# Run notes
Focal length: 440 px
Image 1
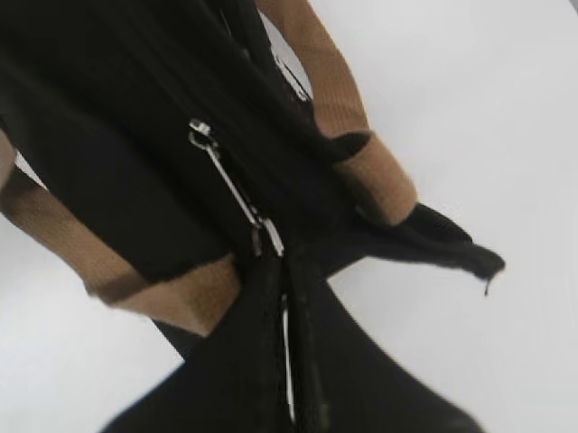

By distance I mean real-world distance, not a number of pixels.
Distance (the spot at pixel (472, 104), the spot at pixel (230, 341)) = 12.6 inches.
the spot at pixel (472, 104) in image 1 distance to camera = 13.5 inches.
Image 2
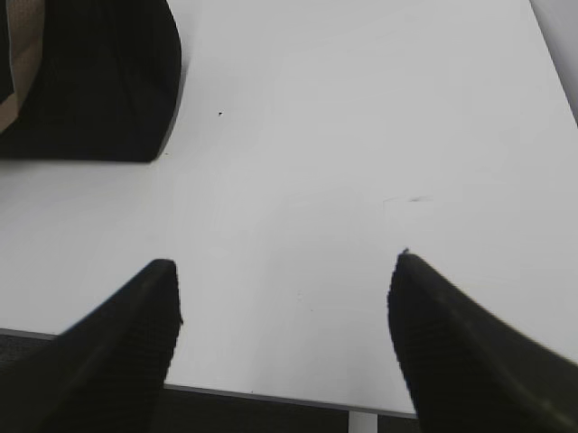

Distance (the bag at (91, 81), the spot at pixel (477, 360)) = 14.5 inches.
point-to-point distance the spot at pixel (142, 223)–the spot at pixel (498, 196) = 12.5 inches.
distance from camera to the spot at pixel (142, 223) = 15.1 inches.
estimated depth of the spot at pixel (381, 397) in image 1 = 2.4 inches.
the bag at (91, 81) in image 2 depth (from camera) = 14.2 inches.
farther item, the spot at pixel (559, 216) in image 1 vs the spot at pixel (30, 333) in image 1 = The spot at pixel (559, 216) in image 1.
